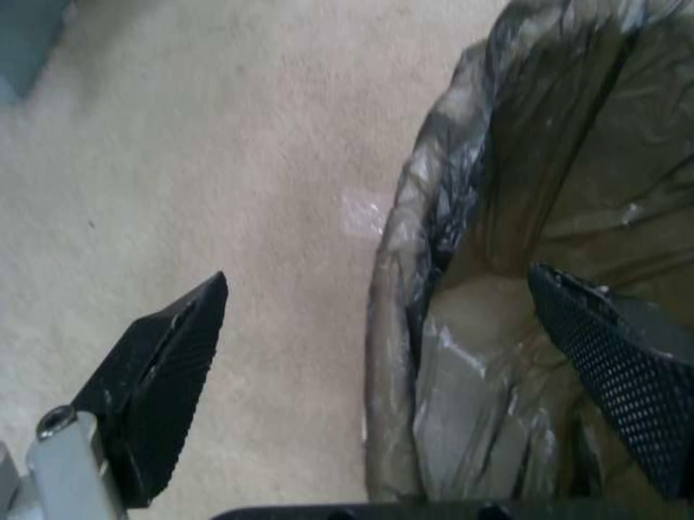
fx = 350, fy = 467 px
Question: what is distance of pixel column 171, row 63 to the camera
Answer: about 42.3 centimetres

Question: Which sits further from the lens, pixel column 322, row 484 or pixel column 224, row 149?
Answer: pixel column 224, row 149

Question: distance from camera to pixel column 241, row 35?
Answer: about 44.3 centimetres

